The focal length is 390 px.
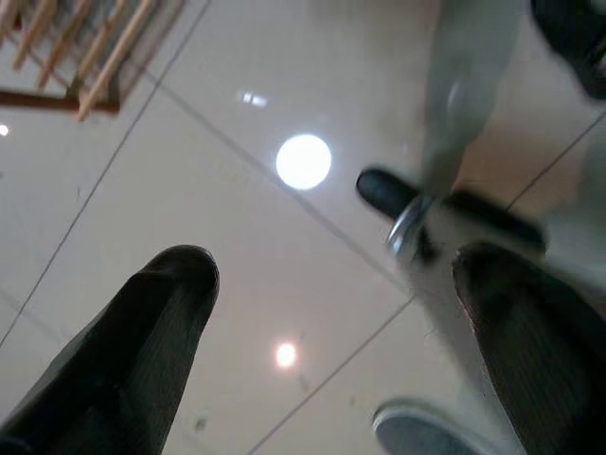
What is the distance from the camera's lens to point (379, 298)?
70.9cm

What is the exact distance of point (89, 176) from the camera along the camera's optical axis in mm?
727

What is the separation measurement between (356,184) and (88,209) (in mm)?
525

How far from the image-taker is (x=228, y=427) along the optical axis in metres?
0.87

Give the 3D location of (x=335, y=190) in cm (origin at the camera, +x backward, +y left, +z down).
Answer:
(-66.5, -5.1, -6.4)

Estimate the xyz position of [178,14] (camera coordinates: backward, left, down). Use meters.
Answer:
(-0.623, 0.208, -0.345)

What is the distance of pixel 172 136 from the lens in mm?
679

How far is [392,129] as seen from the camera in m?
0.64

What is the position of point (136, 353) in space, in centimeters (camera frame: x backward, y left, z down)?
(-6.1, 2.7, 2.0)

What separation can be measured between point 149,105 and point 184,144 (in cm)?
8.8

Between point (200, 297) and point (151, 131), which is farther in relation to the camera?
point (151, 131)

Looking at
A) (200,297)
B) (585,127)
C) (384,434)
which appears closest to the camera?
(200,297)

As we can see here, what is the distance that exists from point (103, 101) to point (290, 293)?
0.48m

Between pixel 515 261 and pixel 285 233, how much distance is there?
0.62m

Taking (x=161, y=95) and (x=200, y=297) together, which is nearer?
(x=200, y=297)

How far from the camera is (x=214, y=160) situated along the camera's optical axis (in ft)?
2.24

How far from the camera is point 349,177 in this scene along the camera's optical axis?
0.67 meters

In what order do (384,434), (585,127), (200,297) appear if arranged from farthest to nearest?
(384,434), (585,127), (200,297)

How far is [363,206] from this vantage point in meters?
0.67

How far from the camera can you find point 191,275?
0.09 m

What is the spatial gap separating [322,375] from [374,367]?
0.352ft

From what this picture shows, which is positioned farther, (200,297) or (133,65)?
(133,65)

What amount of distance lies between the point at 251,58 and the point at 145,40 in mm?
181
